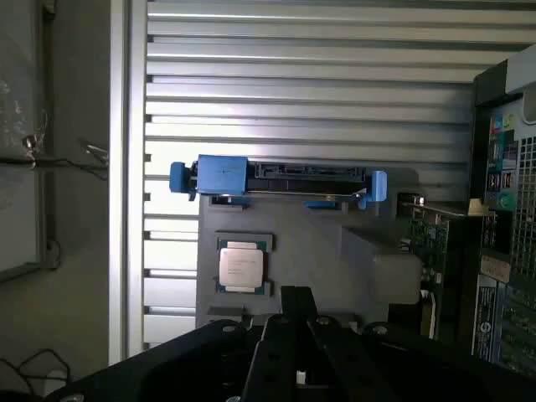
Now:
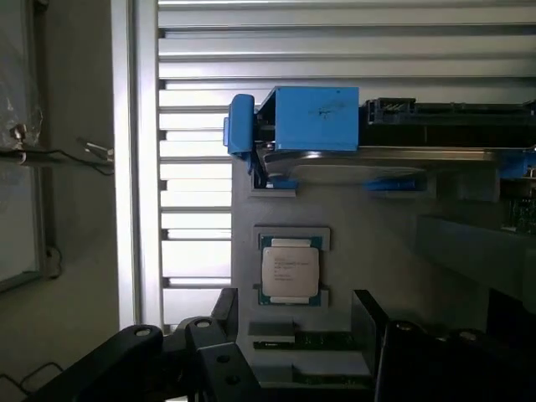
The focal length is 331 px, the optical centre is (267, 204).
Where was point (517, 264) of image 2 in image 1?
[368, 265]
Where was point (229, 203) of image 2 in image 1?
[197, 213]
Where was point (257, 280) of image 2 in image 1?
[215, 273]
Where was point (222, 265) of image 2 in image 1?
[191, 261]
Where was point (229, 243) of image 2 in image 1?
[196, 244]
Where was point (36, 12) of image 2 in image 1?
[45, 21]
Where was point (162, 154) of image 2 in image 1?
[146, 172]
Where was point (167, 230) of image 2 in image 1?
[149, 232]
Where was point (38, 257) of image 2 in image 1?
[39, 250]
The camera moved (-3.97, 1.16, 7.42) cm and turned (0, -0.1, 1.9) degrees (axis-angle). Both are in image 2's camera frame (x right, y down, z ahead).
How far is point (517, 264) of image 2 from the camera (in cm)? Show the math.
In image 1: (368, 265)
Lens distortion: small
With the camera's turn undone = (368, 265) rotated by (0, 0.1, -1.9) degrees = (371, 262)
Shift in x = 371 - 517 = -146 px
Pixels from centre = 371 - 267 = 104 px
Depth = (focal length * move right - pixels from centre * move ahead) / shift = (331 * (-3.97) - 104 * 7.42) / (-146) = (-1314.07 - 771.68) / (-146) = -2085.75 / (-146) = 14.3 cm
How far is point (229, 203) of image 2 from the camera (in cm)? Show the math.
In image 1: (197, 213)
Lens distortion: small
With the camera's turn undone = (197, 213) rotated by (0, 0.1, -1.9) degrees = (198, 215)
Shift in x = 198 - 229 = -31 px
Pixels from centre = 198 - 267 = -69 px
Depth = (focal length * move right - pixels from centre * move ahead) / shift = (331 * (-3.97) - (-69) * 7.42) / (-31) = (-1314.07 - (-511.98)) / (-31) = -802.09 / (-31) = 25.9 cm
